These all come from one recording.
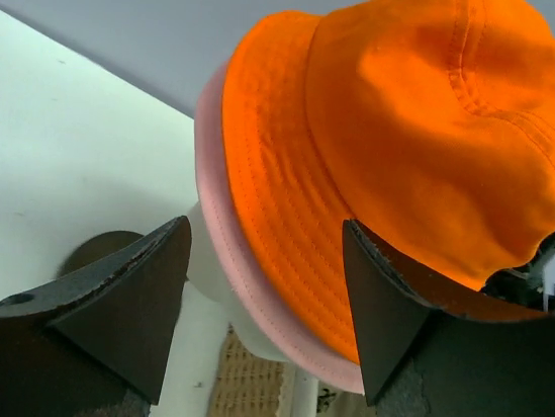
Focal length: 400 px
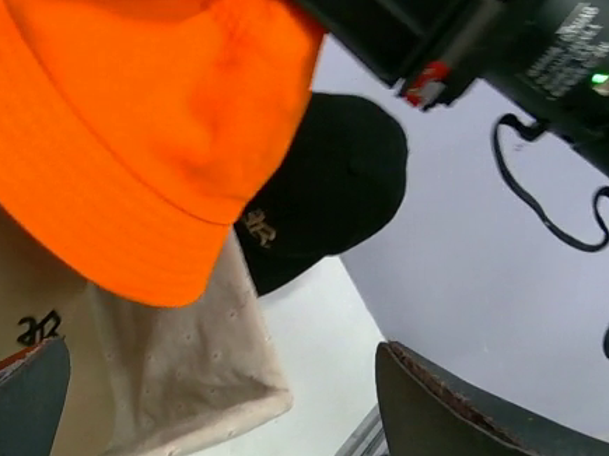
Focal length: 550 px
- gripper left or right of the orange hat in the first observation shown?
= left
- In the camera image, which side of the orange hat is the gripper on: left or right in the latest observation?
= right
